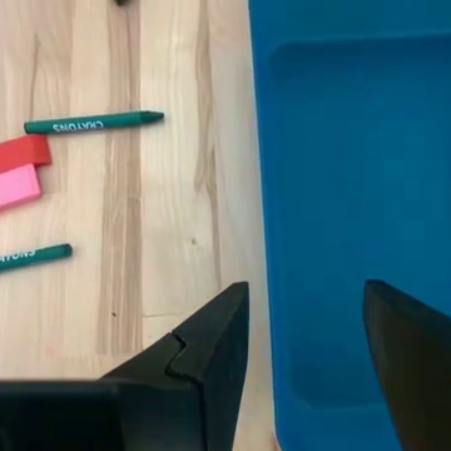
The distance from the gripper fingertips to the red eraser is what? A rough figure will do.
Answer:
about 0.23 m
